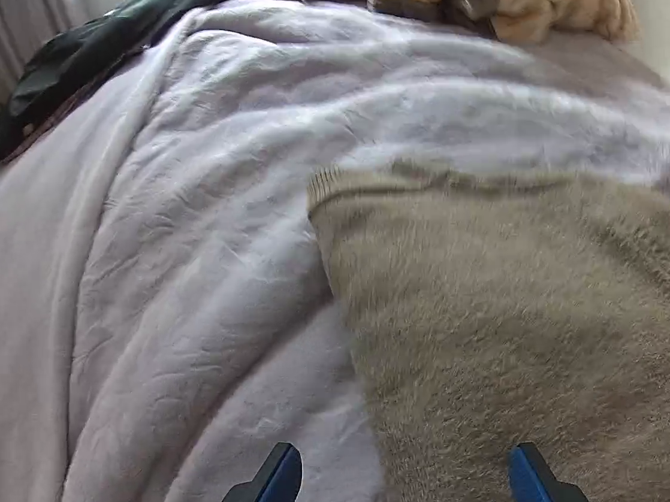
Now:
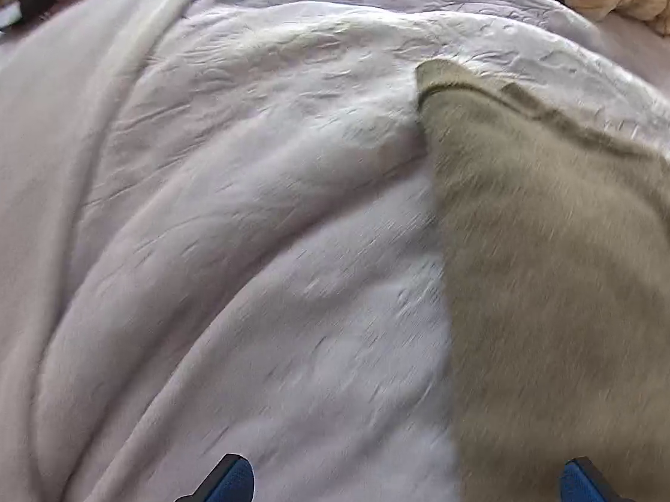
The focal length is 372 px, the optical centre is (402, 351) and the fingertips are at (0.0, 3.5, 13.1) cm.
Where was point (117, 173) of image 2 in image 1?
[93, 328]
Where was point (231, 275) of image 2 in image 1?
[191, 425]
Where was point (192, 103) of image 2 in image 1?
[141, 253]
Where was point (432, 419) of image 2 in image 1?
out of view
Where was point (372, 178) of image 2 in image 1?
[300, 306]
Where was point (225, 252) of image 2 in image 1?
[184, 404]
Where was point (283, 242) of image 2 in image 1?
[231, 385]
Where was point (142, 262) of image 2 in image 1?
[121, 417]
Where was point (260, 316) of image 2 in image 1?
[219, 459]
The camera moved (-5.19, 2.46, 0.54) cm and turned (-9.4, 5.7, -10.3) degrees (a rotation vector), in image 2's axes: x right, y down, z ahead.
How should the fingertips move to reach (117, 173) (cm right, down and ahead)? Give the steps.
In image 1: (93, 328)
Lens distortion: too large to triangulate
Depth ≈ 15.4 cm
Right of the camera ≈ -17.1 cm
Down from the camera ≈ -10.7 cm
From the fingertips = (right, down, depth) − fingertips = (-17.1, -10.7, 15.4) − (0.0, 3.5, 13.1) = (-17.1, -14.2, 2.3) cm
Between the fingers? no
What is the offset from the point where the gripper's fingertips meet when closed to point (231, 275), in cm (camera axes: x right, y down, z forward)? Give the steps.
In image 1: (191, 425)
Lens distortion: too large to triangulate
Depth ≈ 15.8 cm
Right of the camera ≈ -8.0 cm
Down from the camera ≈ -3.5 cm
From the fingertips = (right, down, depth) − fingertips = (-8.0, -3.5, 15.8) − (0.0, 3.5, 13.1) = (-8.0, -7.0, 2.7) cm
Between the fingers? no
